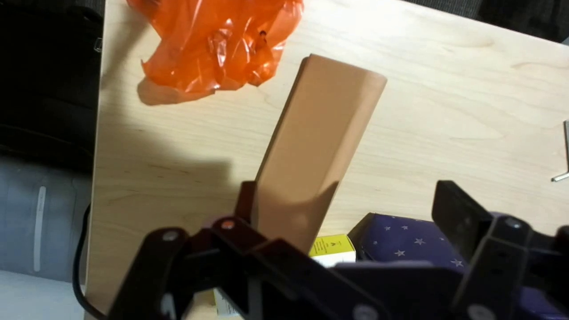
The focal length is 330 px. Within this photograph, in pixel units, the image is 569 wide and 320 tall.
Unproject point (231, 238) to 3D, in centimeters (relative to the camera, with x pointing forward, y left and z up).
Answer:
(10.7, 1.8, -2.5)

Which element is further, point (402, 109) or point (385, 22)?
point (402, 109)

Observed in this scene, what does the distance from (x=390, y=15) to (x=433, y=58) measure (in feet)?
0.17

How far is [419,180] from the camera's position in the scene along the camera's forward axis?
12.41 inches

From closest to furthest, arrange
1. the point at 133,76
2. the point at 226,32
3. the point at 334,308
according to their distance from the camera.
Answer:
1. the point at 334,308
2. the point at 226,32
3. the point at 133,76

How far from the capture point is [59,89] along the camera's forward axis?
75.1 cm

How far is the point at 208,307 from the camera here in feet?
1.09

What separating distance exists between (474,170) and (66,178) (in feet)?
3.00

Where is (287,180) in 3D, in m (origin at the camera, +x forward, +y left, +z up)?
(0.266, -0.001, -0.016)

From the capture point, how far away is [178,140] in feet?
0.94

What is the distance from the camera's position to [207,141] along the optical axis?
288mm

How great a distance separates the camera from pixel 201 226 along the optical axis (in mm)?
309

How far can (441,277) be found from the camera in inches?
3.65

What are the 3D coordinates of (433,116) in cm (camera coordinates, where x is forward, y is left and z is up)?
(29.8, -13.5, 4.1)

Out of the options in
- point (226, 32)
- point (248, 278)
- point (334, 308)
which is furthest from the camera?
point (226, 32)

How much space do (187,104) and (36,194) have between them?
0.80 meters

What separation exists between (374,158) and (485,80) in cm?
12.0

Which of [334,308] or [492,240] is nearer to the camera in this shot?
[334,308]

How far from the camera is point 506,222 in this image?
119mm

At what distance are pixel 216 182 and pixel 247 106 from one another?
7.5 centimetres

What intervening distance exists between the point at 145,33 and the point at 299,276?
0.818 ft

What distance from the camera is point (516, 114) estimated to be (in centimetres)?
30.4
